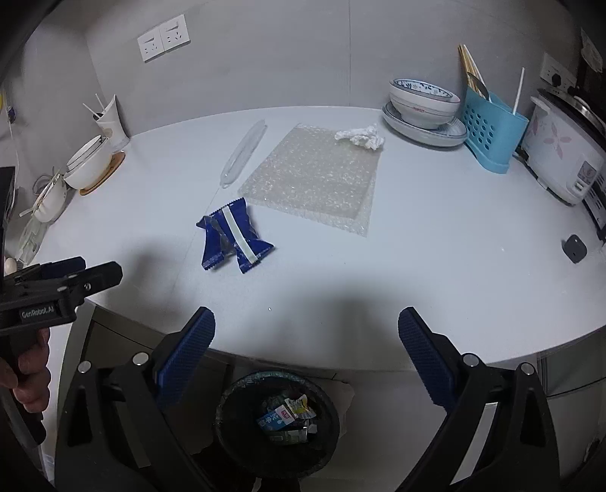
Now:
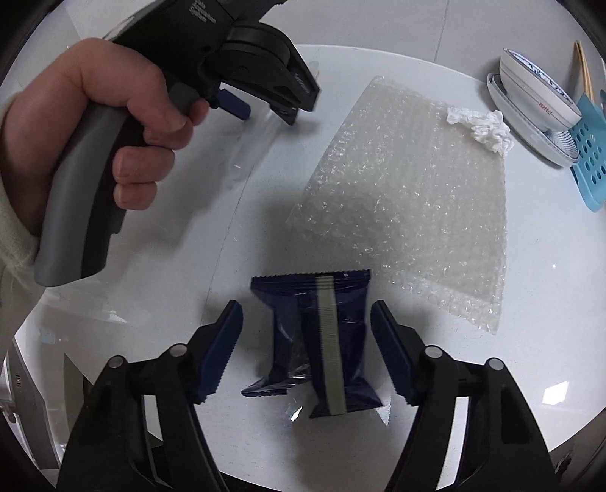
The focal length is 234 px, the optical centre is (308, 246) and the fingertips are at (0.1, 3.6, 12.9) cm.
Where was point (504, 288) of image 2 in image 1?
[371, 213]
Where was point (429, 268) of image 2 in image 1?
[313, 206]
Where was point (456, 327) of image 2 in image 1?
[332, 232]
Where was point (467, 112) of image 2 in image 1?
[353, 130]
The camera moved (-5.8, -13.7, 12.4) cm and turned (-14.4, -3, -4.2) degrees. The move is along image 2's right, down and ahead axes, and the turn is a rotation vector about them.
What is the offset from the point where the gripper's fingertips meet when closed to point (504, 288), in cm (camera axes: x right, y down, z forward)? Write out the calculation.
Same point in image 1: (371, 213)
Lens distortion: too large to triangulate
Estimated depth ≈ 13.5 cm
Right of the camera ≈ 15.5 cm
Down from the camera ≈ 3.3 cm
Offset = (right, down, depth) − fingertips = (15.5, 3.3, 13.5) − (0.1, 3.6, 12.9) = (15.4, -0.3, 0.6) cm
Is that point where the fingertips would close? no
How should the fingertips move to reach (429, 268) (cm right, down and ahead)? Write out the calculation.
Same point in image 1: (313, 206)
Lens distortion: noticeable, but triangulation still works here
Without the rotation = (313, 206) rotated by (14.4, 3, 4.2) degrees = (332, 142)
Shift in y = 142 − 268 = -126 px
Pixels from centre = 142 − 246 = -104 px
Depth = (focal length × move down − pixels from centre × move ahead) ÷ shift = (234 × (-13.7) − (-104) × 12.4) ÷ (-126) = (-3205.8 − (-1289.6)) ÷ (-126) = -1916.2 ÷ (-126) = 15.2 cm
Right of the camera ≈ 8.7 cm
Down from the camera ≈ 1.6 cm
Offset = (right, down, depth) − fingertips = (8.7, 1.6, 15.2) − (0.1, 3.6, 12.9) = (8.6, -2.0, 2.3) cm
Is that point where the fingertips would close? no
